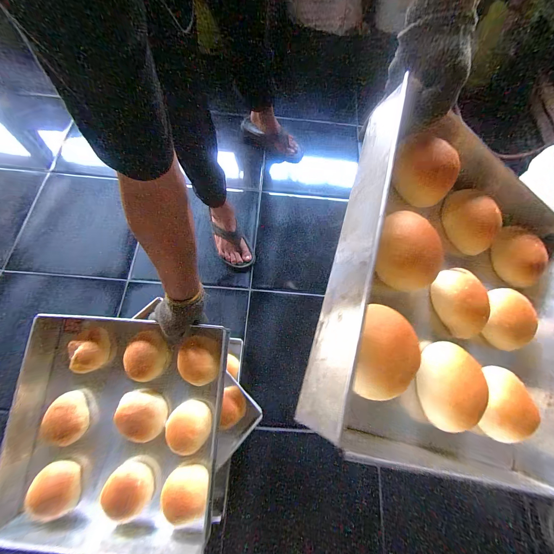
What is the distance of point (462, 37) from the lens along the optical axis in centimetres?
28.9

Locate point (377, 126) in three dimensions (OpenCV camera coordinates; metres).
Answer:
(0.127, -0.189, 0.323)

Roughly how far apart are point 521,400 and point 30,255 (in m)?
1.23

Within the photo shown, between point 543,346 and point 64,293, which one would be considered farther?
point 64,293

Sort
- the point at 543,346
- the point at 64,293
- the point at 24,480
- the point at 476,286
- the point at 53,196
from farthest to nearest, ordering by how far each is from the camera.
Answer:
1. the point at 53,196
2. the point at 64,293
3. the point at 24,480
4. the point at 543,346
5. the point at 476,286

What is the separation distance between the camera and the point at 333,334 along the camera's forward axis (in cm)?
23.4

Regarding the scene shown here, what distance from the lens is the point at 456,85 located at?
0.31 meters

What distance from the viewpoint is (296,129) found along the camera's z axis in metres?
1.03

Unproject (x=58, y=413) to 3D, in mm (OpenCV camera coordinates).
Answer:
(-441, 276, 519)

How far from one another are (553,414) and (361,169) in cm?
45.4

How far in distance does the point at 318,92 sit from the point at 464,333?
100.1cm

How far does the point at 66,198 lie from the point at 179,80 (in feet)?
2.27

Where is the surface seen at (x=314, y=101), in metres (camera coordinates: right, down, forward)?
(0.146, -0.673, 0.983)

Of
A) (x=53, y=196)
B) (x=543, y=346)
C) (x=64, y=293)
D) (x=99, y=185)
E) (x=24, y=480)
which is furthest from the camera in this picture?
(x=99, y=185)

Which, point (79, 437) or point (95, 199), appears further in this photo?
point (95, 199)

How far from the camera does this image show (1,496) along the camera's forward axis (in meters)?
0.49

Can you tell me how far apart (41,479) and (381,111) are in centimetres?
84.3

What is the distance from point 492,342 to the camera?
391 mm

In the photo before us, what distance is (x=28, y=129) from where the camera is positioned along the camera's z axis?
126.8 centimetres

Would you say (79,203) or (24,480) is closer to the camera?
(24,480)

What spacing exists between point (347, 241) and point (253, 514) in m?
0.71

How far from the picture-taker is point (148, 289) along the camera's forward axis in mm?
850

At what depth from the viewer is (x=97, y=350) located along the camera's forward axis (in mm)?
580
